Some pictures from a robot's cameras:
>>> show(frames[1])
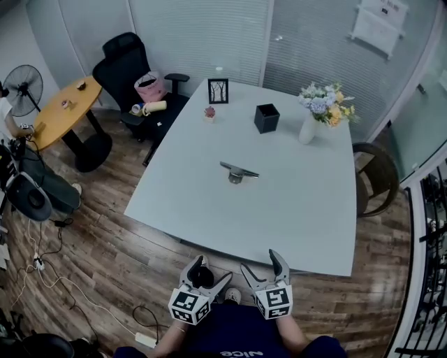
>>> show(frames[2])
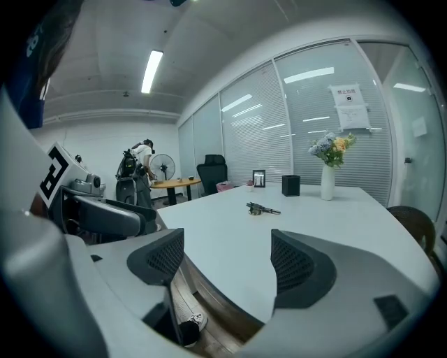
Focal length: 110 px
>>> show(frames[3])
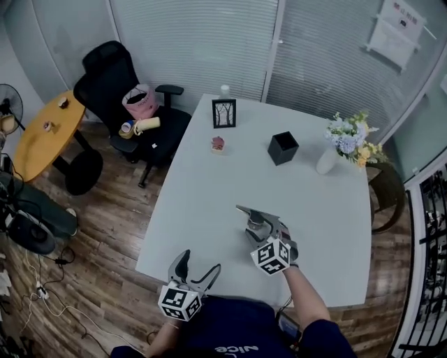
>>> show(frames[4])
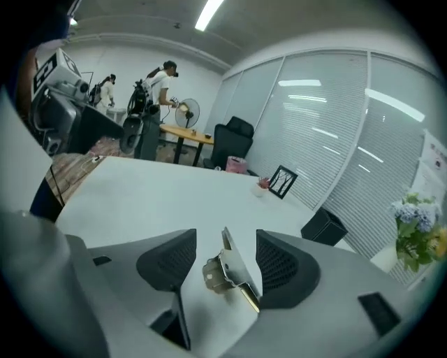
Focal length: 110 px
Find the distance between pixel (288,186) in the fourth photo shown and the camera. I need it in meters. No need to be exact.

0.5 m

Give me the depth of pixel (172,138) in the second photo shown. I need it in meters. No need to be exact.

3.3 m

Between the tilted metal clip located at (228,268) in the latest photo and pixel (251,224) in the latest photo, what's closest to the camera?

the tilted metal clip located at (228,268) in the latest photo

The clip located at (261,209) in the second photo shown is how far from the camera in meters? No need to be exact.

0.4 m

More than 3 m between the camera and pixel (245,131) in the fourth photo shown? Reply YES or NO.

NO

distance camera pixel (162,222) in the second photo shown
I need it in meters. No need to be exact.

0.4 m

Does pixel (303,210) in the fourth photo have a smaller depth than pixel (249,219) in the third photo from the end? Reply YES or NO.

NO

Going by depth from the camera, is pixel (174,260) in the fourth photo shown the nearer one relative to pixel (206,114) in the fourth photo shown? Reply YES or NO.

YES

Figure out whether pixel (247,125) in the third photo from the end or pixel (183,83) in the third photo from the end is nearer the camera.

pixel (247,125) in the third photo from the end

